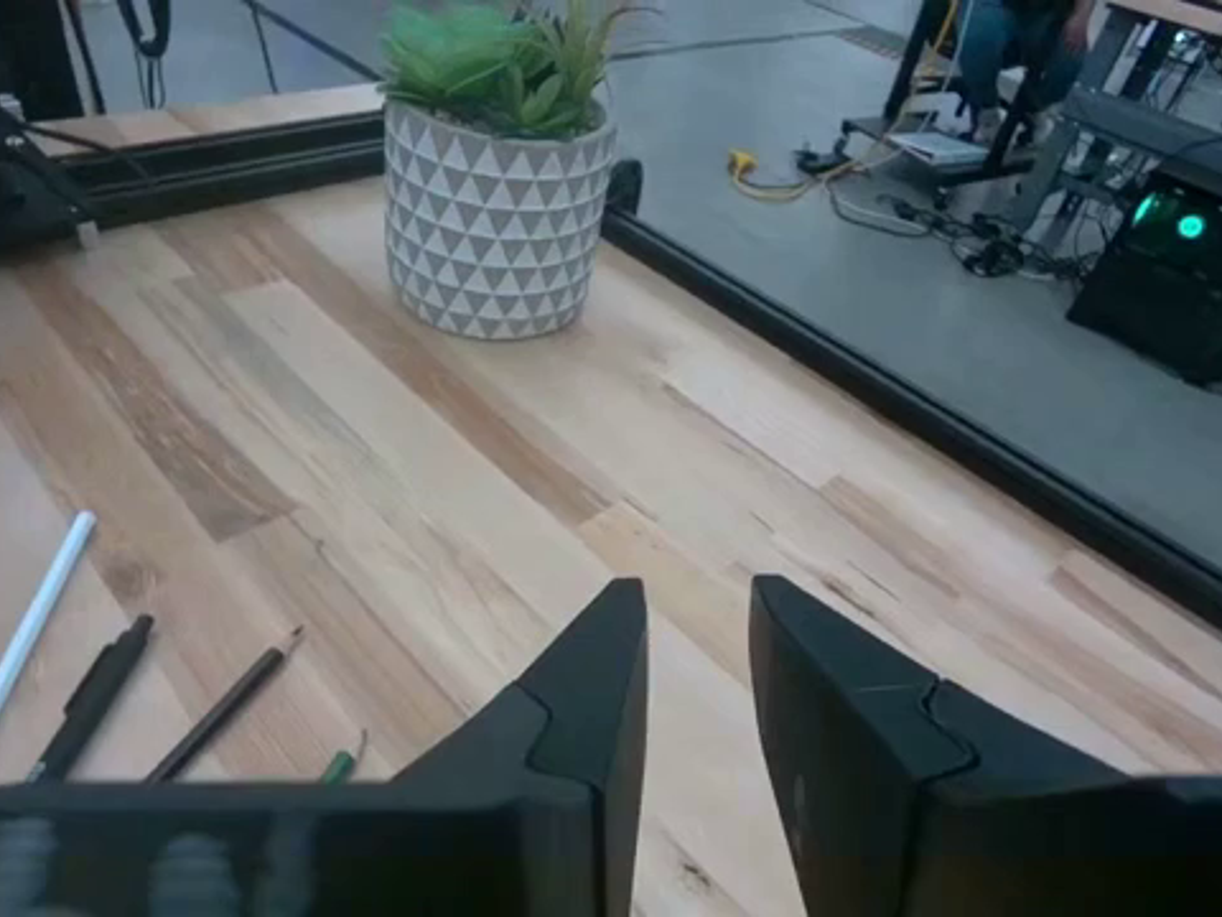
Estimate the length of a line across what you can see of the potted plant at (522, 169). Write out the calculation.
Actual size ≈ 12.6 cm
Opposite edges: (388, 169), (609, 169)
Size in the image = 609 - 388 = 221 px
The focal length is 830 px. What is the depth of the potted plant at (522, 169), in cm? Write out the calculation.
Distance from the camera = focal length · actual size / size in the image = 830 · 12.6 / 221 = 47.3 cm
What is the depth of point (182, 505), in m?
0.375
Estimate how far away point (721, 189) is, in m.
3.040
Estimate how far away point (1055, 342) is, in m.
2.527
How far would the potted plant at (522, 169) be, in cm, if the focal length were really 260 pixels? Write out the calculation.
Distance from the camera = focal length · actual size / size in the image = 260 · 12.6 / 221 = 14.8 cm
